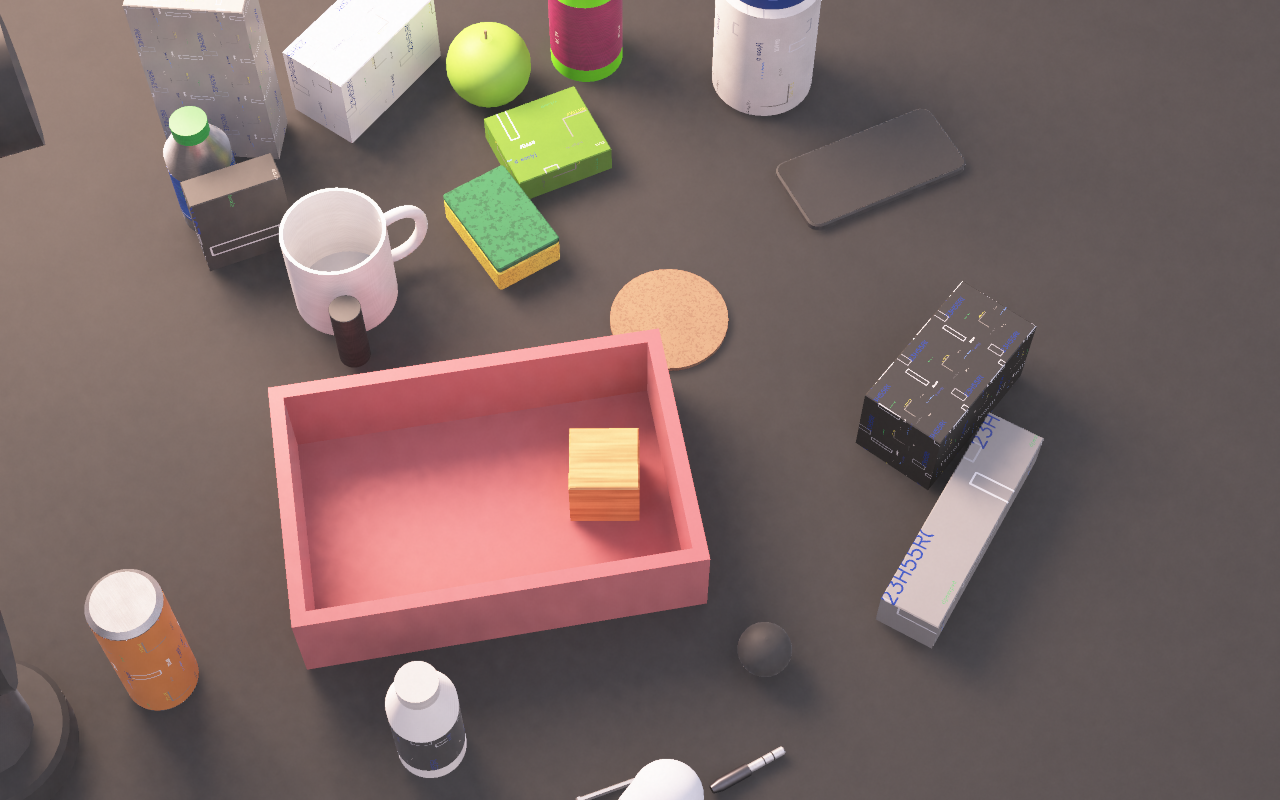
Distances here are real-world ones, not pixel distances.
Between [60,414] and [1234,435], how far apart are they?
92.8 centimetres

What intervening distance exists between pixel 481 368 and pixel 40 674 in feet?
1.275

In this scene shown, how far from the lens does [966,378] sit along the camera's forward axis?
1.483 meters

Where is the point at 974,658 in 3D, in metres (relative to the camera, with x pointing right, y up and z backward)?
(0.247, -0.191, -1.447)

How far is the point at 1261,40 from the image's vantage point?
1.752m

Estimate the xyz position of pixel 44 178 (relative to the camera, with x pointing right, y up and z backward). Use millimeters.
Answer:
(-508, 189, -1671)

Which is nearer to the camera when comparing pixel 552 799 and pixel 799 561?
pixel 552 799

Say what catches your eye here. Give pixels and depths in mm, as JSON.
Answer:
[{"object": "box", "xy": [237, 210], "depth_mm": 1572}]

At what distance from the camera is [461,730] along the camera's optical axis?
1374 millimetres

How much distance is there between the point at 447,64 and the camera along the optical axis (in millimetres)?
1680

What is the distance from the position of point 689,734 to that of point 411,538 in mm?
262

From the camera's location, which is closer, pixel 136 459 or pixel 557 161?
pixel 136 459

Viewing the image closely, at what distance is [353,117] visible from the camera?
1.668 metres

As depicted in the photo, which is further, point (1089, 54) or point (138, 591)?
point (1089, 54)

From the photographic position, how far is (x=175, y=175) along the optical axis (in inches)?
62.13

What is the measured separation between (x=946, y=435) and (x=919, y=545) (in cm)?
8.4

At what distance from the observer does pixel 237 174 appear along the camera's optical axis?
156.2 cm

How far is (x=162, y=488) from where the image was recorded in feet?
4.980
